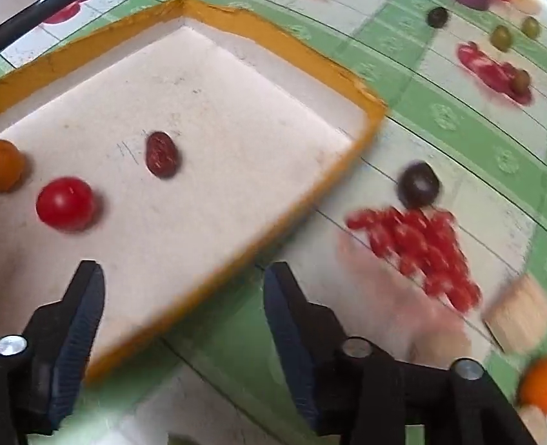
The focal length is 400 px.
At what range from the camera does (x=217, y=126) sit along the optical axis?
24.2 centimetres

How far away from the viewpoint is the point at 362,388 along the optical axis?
0.074 metres

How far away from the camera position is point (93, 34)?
230 mm

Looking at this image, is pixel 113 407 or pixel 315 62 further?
pixel 315 62

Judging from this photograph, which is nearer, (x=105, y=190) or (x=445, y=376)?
(x=445, y=376)

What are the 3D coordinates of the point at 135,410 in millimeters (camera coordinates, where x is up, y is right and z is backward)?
(-90, -59, -163)

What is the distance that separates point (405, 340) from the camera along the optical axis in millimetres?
195

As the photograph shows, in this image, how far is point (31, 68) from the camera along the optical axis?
0.686ft

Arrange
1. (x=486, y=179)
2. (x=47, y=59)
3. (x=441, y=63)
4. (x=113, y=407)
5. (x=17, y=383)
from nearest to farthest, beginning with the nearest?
(x=17, y=383) < (x=113, y=407) < (x=47, y=59) < (x=486, y=179) < (x=441, y=63)

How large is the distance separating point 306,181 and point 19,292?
0.171 meters

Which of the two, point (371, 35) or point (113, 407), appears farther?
point (371, 35)

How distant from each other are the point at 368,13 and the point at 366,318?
271mm

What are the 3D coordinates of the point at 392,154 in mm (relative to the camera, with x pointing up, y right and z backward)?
(41, 78, -248)

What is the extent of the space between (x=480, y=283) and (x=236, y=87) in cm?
20.3

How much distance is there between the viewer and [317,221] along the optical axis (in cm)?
22.0

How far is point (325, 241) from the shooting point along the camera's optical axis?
8.47 inches

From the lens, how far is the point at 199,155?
230 mm

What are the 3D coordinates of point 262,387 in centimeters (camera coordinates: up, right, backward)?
(-7.8, -0.2, -17.7)

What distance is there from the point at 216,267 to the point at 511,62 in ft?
1.128

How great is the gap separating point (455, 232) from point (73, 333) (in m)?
0.214

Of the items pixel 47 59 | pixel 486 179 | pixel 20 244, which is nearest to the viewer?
pixel 20 244

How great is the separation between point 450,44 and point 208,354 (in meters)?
0.325

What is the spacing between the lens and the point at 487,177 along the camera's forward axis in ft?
0.815
